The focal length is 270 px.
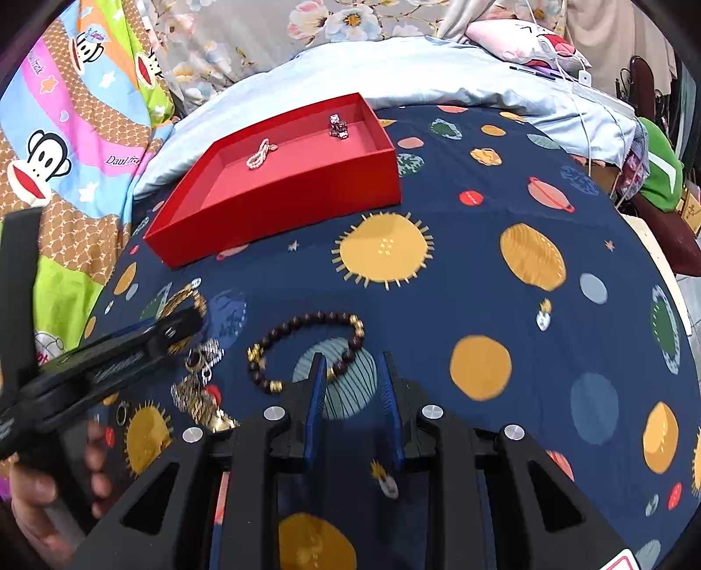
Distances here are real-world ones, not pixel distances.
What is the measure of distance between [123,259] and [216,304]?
283 millimetres

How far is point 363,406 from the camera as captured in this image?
0.133 metres

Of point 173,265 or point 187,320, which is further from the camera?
point 173,265

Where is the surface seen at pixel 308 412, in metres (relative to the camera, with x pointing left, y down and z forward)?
(0.014, 0.036, 0.078)

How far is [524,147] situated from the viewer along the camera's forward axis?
0.782 feet

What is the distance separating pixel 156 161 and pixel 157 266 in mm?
407

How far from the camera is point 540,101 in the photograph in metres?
0.290

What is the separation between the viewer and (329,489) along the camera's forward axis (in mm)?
111

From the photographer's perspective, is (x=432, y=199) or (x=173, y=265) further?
(x=173, y=265)

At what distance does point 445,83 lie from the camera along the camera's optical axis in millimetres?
330

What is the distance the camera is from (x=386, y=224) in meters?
0.199

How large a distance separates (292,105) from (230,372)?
45.5 centimetres

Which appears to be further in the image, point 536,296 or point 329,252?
point 329,252

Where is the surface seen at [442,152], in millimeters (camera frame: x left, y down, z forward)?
(-96, -153, 250)

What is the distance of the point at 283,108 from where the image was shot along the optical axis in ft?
1.282

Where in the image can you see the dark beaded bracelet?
[307, 347]

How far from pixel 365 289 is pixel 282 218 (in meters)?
0.094

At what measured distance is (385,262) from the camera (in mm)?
180
